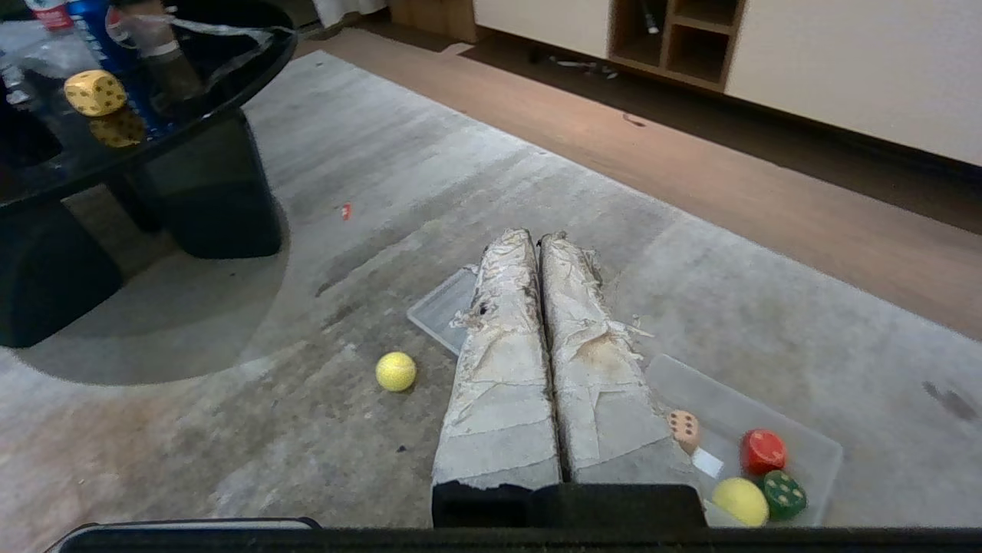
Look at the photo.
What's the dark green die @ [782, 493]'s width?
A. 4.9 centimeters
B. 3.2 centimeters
A. 4.9 centimeters

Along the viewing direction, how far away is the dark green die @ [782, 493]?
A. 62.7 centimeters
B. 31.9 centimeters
A. 62.7 centimeters

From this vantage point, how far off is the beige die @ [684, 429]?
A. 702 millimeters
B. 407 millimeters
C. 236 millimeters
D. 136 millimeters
A. 702 millimeters

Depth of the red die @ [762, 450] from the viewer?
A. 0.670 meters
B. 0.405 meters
A. 0.670 meters

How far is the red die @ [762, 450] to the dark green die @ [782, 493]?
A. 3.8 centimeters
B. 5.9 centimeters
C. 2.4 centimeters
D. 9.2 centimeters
B. 5.9 centimeters

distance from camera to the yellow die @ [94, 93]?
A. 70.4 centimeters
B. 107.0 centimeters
A. 70.4 centimeters

